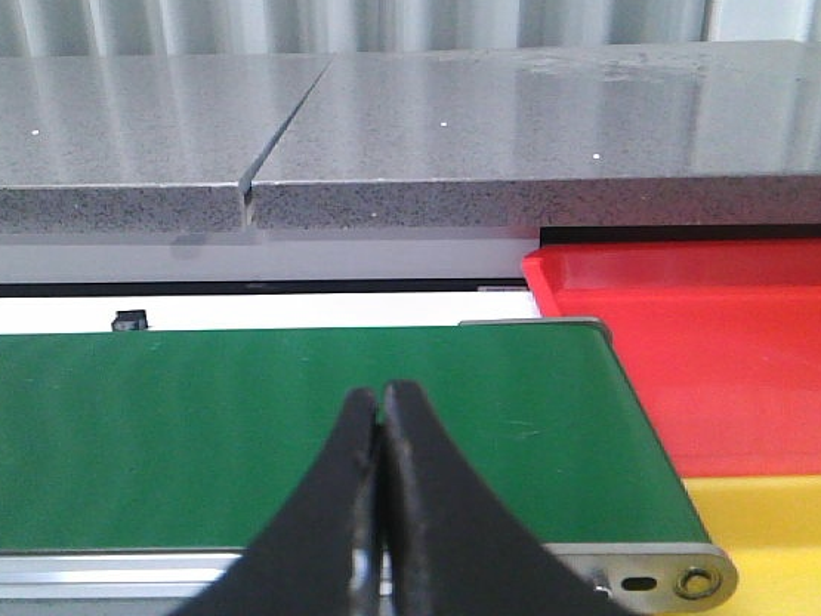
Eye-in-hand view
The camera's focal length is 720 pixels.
Nudging the red tray located at (732, 330) so it sits further from the image's vertical centre line means moving it which way, left or right? Return JSON.
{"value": "right"}
Suppose the yellow tray located at (783, 527) gets nudged to the right in the picture; would it end up more centred? Return JSON.
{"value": "no"}
Imagine wiping the image blank with a sideways stroke beginning at the left border. Does the red tray located at (732, 330) vanish ahead of the centre point? Return JSON.
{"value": "no"}
